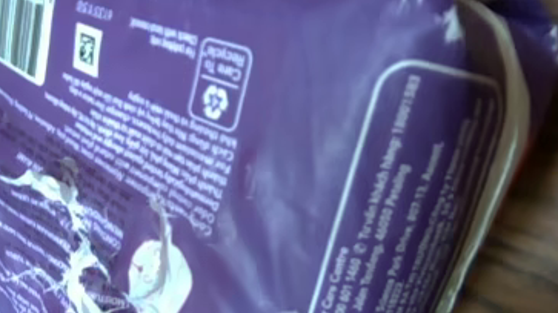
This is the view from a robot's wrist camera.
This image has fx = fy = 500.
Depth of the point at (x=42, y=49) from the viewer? 10.3cm
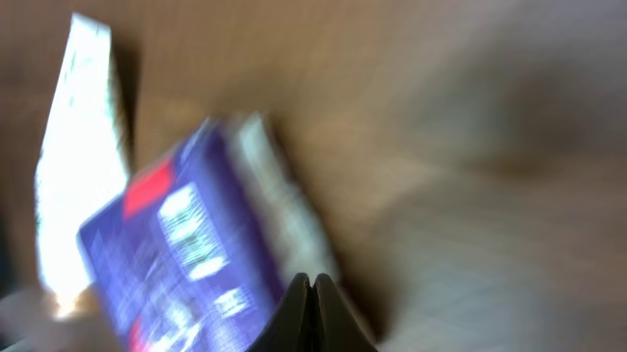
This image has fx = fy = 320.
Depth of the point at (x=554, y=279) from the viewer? 11.3cm
